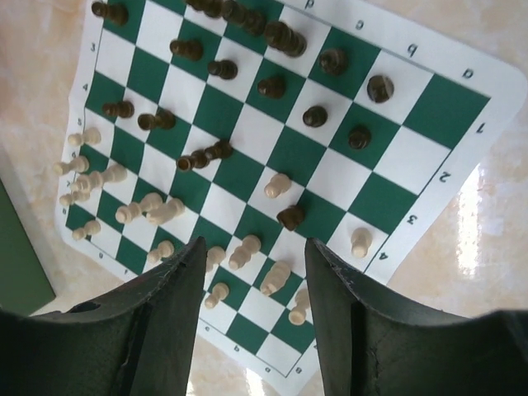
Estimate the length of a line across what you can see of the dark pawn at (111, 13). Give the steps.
Physical span ≈ 2.7 cm
Endpoints: (92, 12), (127, 15)
Span in pixels = √((127 - 92)² + (15 - 12)²) = 35 px
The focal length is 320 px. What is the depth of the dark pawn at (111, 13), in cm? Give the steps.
Depth = focal length × physical span / span in pixels = 320 × 2.7 / 35 = 24.7 cm
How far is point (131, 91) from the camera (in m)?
0.289
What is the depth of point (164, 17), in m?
0.258
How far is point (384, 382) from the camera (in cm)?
6.3
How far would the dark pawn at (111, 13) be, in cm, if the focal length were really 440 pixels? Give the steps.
Depth = focal length × physical span / span in pixels = 440 × 2.7 / 35 = 33.9 cm
